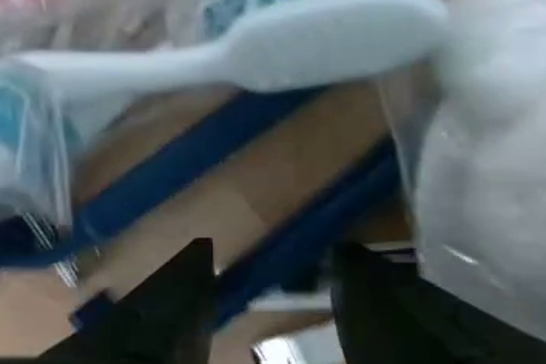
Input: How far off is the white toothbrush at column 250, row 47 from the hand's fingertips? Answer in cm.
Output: 5.1 cm
